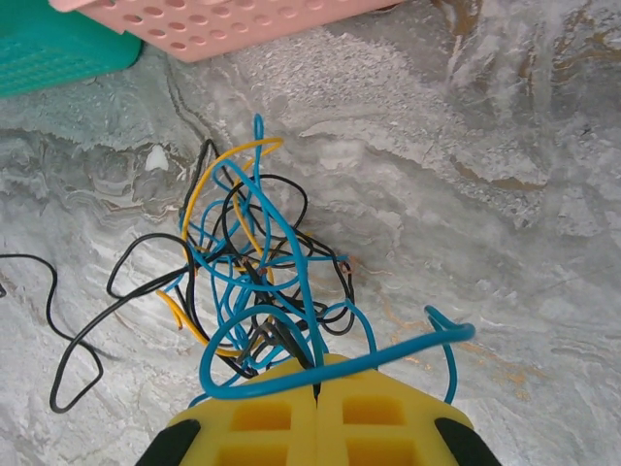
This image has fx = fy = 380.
Operator: The spot at pixel [76, 438] or the spot at pixel [438, 71]: which one is farther away from the camera?
Robot: spot at pixel [76, 438]
Operator: the spot at pixel [146, 179] further than 0.5 meters from cam
Robot: no
Operator: Need the farther of the spot at pixel [490, 203] and the spot at pixel [156, 270] from the camera.
Robot: spot at pixel [156, 270]
